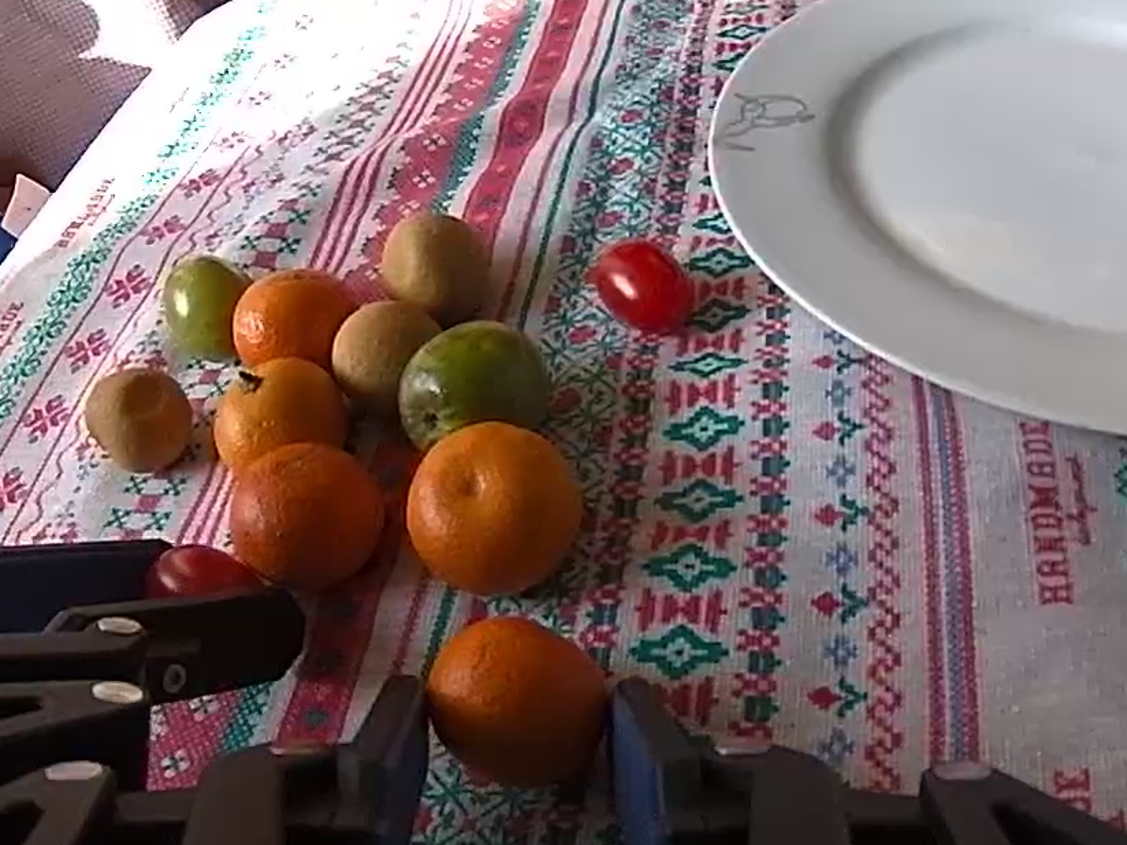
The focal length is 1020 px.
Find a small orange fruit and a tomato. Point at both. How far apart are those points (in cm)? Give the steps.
Small orange fruit: at (308, 514), depth ≈ 20.0 cm
Tomato: at (643, 286), depth ≈ 23.0 cm
Gap in the image plane ≈ 8.7 cm
Depth gap = 23.0 − 20.0 = 3.0 cm
Distance = √(gap in the image plane² + depth gap²) = √(8.7² + 3.0²) = 9.2 cm
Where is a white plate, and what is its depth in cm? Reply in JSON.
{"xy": [1083, 194], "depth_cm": 21.9}
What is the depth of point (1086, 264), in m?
0.204
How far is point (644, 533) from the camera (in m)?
0.199
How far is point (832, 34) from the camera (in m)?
0.276
